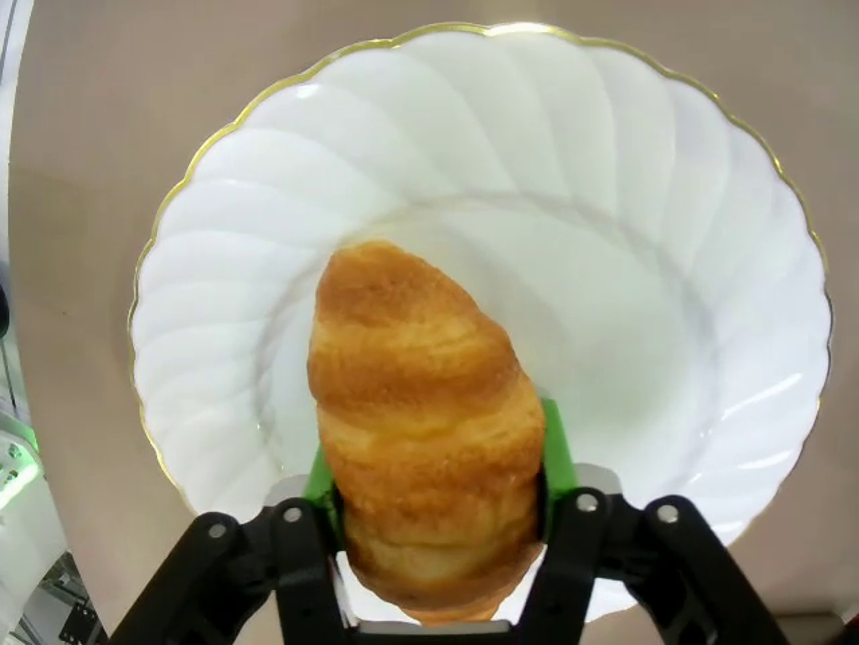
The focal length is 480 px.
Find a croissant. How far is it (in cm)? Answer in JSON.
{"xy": [419, 363], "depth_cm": 9.9}
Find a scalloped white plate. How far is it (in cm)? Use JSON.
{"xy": [658, 255], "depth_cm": 10.8}
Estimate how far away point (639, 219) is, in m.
0.10
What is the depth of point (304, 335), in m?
0.13
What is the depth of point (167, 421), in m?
0.14
